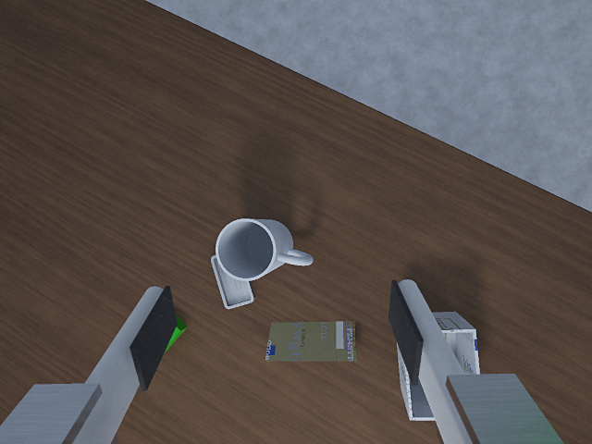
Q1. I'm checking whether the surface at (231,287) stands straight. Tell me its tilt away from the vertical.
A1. 90 deg

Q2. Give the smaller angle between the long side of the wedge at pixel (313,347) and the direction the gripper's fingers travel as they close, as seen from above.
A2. 2 deg

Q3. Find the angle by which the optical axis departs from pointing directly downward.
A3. 9 deg

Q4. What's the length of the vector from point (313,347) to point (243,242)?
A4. 0.166 metres

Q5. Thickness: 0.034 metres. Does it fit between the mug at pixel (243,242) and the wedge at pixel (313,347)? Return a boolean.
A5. true

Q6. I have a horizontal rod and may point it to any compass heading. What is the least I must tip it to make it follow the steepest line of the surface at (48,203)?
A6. 0 deg

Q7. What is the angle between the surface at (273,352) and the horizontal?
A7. 50 deg

